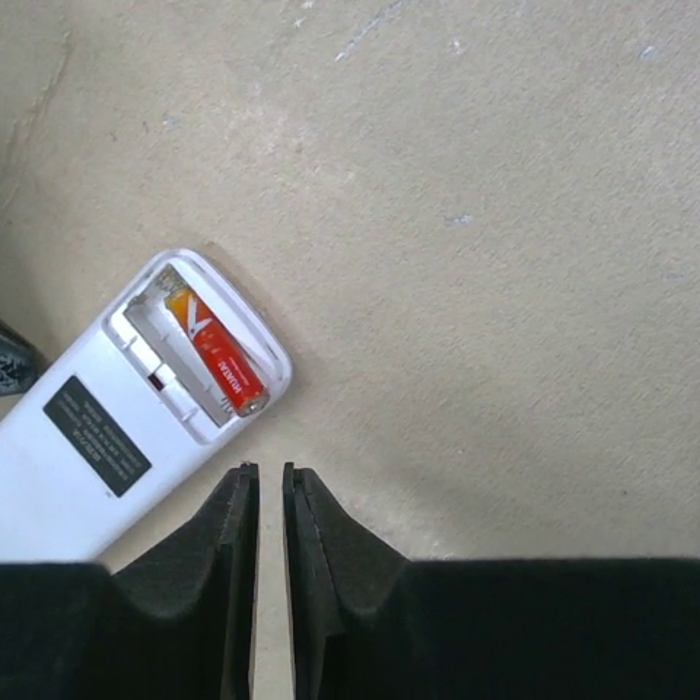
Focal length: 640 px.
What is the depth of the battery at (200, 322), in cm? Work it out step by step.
Actual span ~ 4.8 cm
Edges: (166, 270), (258, 411)
Span in the image = sqrt((258 - 166)**2 + (411 - 270)**2) = 168 px
Depth = focal length * actual span / span in the image = 640 * 4.8 / 168 = 18.3 cm
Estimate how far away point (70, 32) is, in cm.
19.5
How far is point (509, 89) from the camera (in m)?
0.163
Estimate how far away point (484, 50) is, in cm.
16.4
